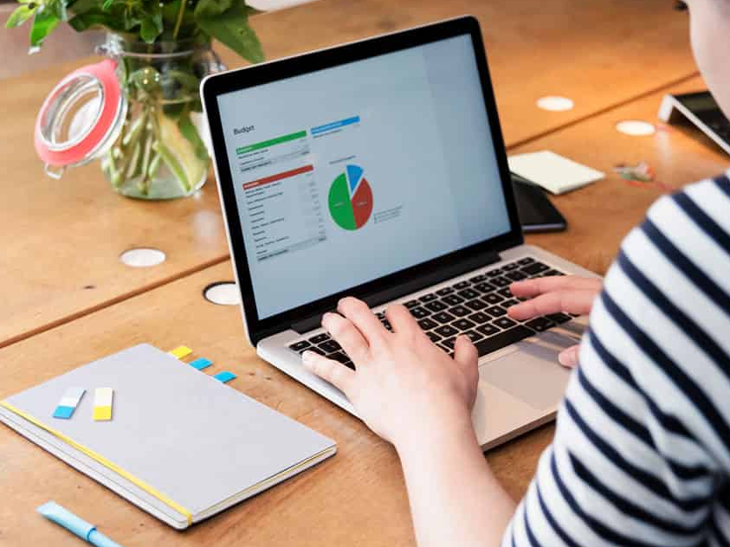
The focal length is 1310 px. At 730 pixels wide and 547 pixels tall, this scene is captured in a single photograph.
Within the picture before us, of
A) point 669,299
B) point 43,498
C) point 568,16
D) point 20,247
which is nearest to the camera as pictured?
point 669,299

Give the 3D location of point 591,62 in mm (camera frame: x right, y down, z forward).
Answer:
(363, -337, 2094)

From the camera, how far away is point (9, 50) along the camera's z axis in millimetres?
2502

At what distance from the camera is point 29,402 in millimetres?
1128

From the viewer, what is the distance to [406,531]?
0.99m

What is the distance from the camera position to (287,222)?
4.00 ft

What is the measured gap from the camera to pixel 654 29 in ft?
7.40

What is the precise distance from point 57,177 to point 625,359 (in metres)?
1.08

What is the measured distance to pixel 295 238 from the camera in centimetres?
122

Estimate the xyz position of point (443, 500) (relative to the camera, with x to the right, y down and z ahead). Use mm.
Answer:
(55, 159, 918)

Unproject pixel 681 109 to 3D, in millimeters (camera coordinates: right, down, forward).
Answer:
(445, -231, 1842)

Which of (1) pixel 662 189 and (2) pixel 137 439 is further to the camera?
(1) pixel 662 189

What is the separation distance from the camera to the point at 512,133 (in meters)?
1.80

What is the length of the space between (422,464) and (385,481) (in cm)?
9

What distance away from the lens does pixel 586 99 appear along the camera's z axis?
195cm

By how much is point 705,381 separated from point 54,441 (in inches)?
23.8

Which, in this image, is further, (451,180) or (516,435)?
(451,180)

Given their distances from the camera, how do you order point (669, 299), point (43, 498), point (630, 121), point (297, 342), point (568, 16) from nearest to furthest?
point (669, 299) → point (43, 498) → point (297, 342) → point (630, 121) → point (568, 16)

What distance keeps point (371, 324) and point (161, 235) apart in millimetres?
416

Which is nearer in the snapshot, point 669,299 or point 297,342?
point 669,299

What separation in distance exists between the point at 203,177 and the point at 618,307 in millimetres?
963

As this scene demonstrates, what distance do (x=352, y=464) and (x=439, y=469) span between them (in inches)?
5.4

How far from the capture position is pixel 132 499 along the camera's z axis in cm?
101
